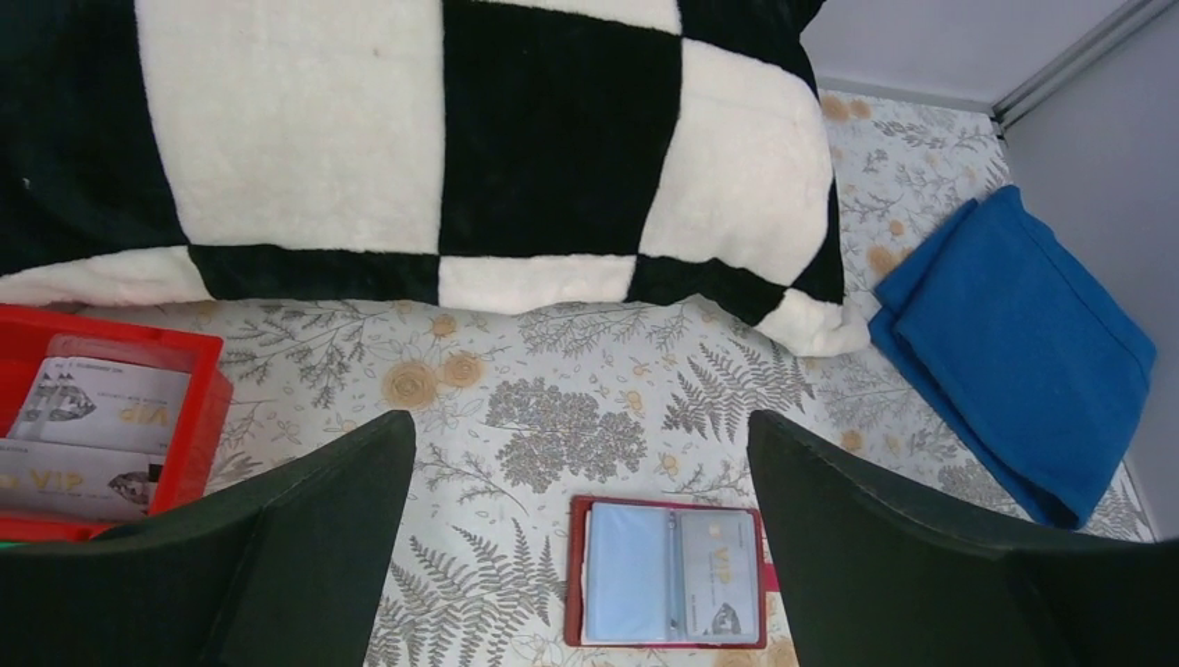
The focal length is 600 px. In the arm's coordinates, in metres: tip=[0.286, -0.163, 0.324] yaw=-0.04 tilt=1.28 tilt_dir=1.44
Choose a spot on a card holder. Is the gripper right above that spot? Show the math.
Card holder: pixel (669, 573)
Where the gripper would land: (462, 525)
Gap right in the image ≈ 0.153 m
Gap up in the image ≈ -0.031 m
Image right, in the arm's axes = (cos(yaw), sin(yaw)) = (cos(-0.04), sin(-0.04)) = (0.999, -0.040)
Image up, in the arm's axes = (-sin(yaw), cos(yaw)) = (0.040, 0.999)
Move = gap right × image right + gap up × image up = 0.153 × (0.999, -0.040) + (-0.031) × (0.040, 0.999) = (0.152, -0.037) m
Goal = tip + move = (0.286, -0.163) + (0.152, -0.037) = (0.438, -0.200) m
Distance to move = √(0.152² + (-0.037)²) = 0.156 m
Lined up (within 0.02 m)? 0.156 ≥ 0.02, so no
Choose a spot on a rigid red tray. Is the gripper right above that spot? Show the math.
Rigid red tray: pixel (207, 403)
Where the gripper would land: (462, 525)
Gap right in the image ≈ -0.162 m
Gap up in the image ≈ 0.060 m
Image right, in the arm's axes = (cos(yaw), sin(yaw)) = (cos(-0.04), sin(-0.04)) = (0.999, -0.040)
Image up, in the arm's axes = (-sin(yaw), cos(yaw)) = (0.040, 0.999)
Move = gap right × image right + gap up × image up = -0.162 × (0.999, -0.040) + 0.060 × (0.040, 0.999) = (-0.159, 0.066) m
Goal = tip + move = (0.286, -0.163) + (-0.159, 0.066) = (0.127, -0.097) m
Distance to move = √((-0.159)² + 0.066²) = 0.172 m
Lined up (within 0.02 m)? 0.172 ≥ 0.02, so no
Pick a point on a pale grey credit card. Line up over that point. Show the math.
Pale grey credit card: pixel (720, 575)
Where the gripper would land: (462, 525)
Gap right in the image ≈ 0.195 m
Gap up in the image ≈ -0.033 m
Image right, in the arm's axes = (cos(yaw), sin(yaw)) = (cos(-0.04), sin(-0.04)) = (0.999, -0.040)
Image up, in the arm's axes = (-sin(yaw), cos(yaw)) = (0.040, 0.999)
Move = gap right × image right + gap up × image up = 0.195 × (0.999, -0.040) + (-0.033) × (0.040, 0.999) = (0.193, -0.041) m
Goal = tip + move = (0.286, -0.163) + (0.193, -0.041) = (0.479, -0.204) m
Distance to move = √(0.193² + (-0.041)²) = 0.197 m
Already lined up (within 0.02 m)? 0.197 ≥ 0.02, so no
